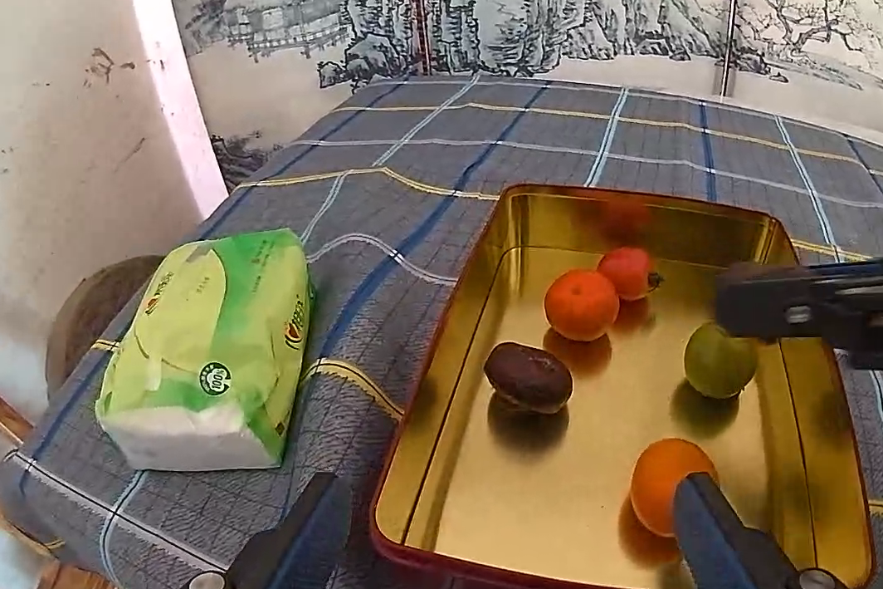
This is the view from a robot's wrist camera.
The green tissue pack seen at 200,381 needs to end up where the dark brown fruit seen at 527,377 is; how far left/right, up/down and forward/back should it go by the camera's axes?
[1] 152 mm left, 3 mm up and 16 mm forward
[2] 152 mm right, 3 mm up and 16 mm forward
[2] 152 mm right, 3 mm up and 16 mm forward
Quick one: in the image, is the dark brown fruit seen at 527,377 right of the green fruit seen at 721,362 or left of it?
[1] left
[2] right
[1] left
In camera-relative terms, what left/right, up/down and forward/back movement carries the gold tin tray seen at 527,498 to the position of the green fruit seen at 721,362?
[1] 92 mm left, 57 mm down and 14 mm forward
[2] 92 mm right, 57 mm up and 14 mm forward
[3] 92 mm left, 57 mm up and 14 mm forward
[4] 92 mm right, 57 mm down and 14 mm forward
[2] 92 mm right, 57 mm up and 14 mm forward
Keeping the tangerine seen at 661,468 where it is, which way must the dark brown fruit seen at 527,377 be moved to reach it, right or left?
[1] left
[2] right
[2] right
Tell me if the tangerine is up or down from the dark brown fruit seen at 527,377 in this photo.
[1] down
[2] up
[1] down
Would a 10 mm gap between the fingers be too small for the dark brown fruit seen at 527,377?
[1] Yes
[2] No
[1] Yes
